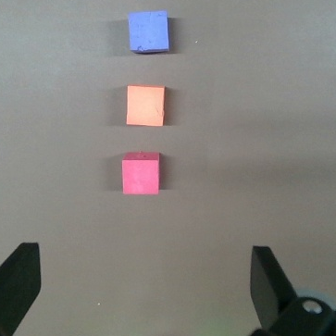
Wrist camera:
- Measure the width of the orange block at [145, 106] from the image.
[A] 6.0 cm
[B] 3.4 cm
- [A] 6.0 cm
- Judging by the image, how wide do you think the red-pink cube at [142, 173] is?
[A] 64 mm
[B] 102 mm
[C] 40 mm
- [A] 64 mm
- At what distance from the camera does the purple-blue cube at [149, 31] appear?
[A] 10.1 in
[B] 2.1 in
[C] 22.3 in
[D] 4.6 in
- [C] 22.3 in
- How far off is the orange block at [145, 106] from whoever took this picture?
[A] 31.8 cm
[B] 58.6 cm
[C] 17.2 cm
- [B] 58.6 cm
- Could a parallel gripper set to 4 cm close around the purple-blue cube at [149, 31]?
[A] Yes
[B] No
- [B] No
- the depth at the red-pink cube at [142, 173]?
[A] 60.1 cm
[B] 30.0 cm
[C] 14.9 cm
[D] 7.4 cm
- [A] 60.1 cm
